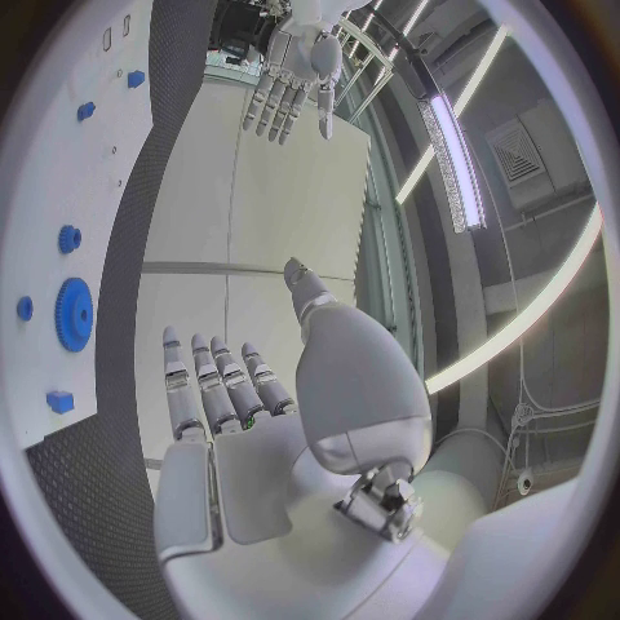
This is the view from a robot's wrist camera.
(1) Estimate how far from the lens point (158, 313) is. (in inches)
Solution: About 25.1 inches
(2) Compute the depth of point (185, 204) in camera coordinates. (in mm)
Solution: About 691 millimeters
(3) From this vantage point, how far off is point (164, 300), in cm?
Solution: About 65.1 centimeters
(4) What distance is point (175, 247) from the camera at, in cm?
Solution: About 66.5 centimeters
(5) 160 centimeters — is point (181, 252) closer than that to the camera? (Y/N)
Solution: Y
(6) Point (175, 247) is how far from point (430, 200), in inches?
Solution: About 106.3 inches
